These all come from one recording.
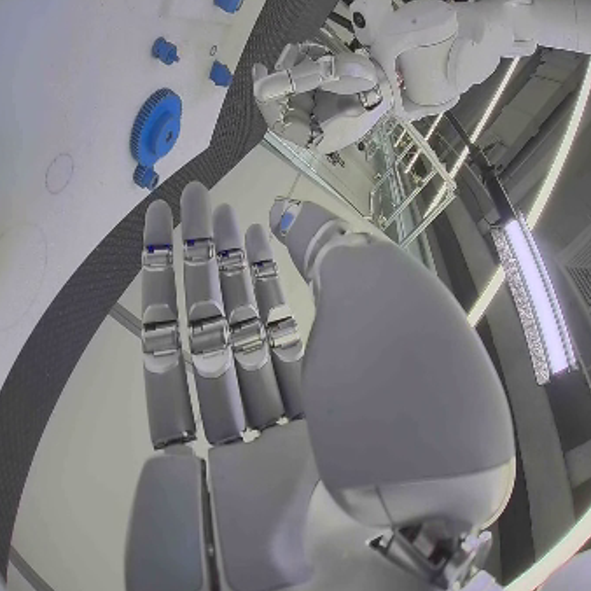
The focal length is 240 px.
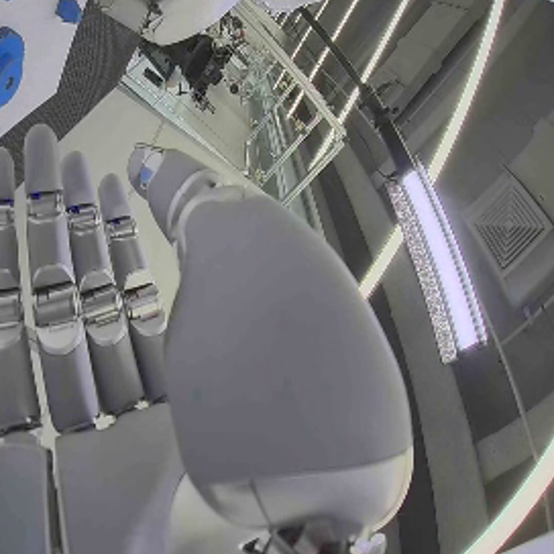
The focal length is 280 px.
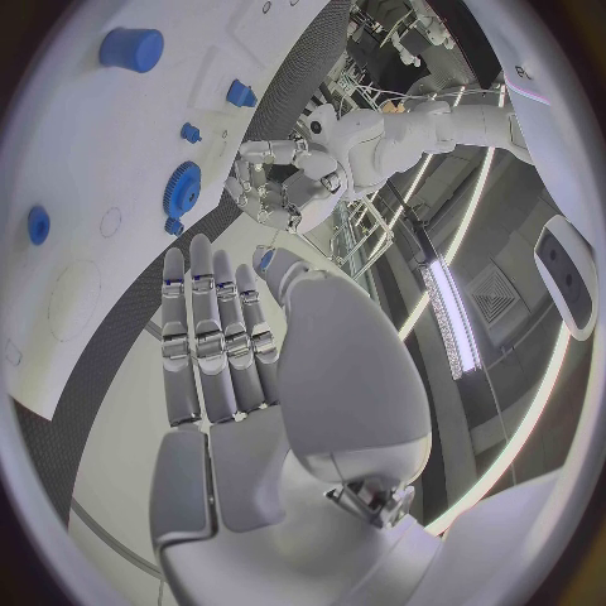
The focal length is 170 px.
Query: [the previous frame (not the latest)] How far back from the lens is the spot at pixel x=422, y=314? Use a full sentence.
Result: As far as I can tell, the spot at pixel x=422, y=314 is 209.3 centimeters from the camera.
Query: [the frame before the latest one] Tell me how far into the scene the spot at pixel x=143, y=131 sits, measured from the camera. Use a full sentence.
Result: The spot at pixel x=143, y=131 is at a depth of 109.1 centimeters.
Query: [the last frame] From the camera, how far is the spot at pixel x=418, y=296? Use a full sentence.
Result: The z-distance from the camera to the spot at pixel x=418, y=296 is 207.0 centimeters.
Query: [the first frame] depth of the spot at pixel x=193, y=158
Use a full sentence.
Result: From where the picture was taken, the spot at pixel x=193, y=158 is about 31.6 centimeters away.
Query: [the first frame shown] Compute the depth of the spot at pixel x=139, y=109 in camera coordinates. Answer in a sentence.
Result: The distance from the camera to the spot at pixel x=139, y=109 comes out to 15.3 centimeters.
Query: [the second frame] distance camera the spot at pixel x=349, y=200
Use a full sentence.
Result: Along the camera's viewing axis, the spot at pixel x=349, y=200 is 285.7 centimeters out.
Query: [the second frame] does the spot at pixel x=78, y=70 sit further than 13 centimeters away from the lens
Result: yes
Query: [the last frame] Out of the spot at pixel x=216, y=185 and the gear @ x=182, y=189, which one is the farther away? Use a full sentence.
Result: Seen from the camera, of the spot at pixel x=216, y=185 and the gear @ x=182, y=189 the further one is the spot at pixel x=216, y=185.
